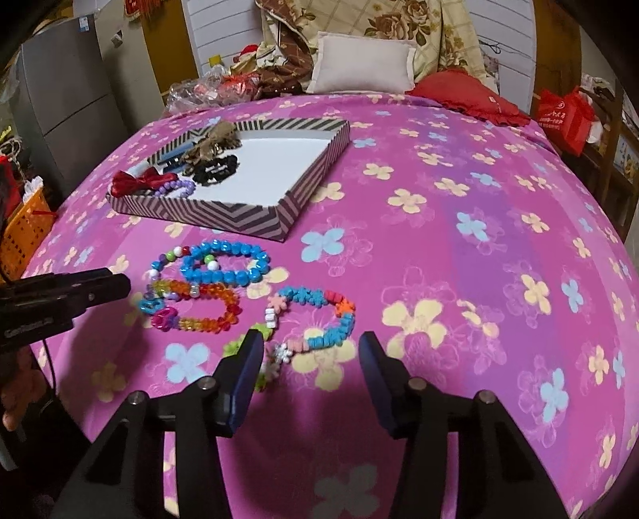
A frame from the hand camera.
The distance between the lens and the spot at pixel column 124, row 195 is 9.6 in.
Depth comparison of the spot at pixel column 235, row 387 and the spot at pixel column 305, row 439: the farther is the spot at pixel column 305, row 439.
The spot at pixel column 352, row 169 and the spot at pixel column 505, row 246 differ in depth, and the closer of them is the spot at pixel column 505, row 246.
Along the camera's viewing axis, the spot at pixel column 389, row 191 is 9.3 in out.
The image puts the spot at pixel column 421, row 311 at a depth of 5.8 in.
Straight-line distance, the spot at pixel column 235, row 387 to the spot at pixel column 389, row 191: 9.1 in.
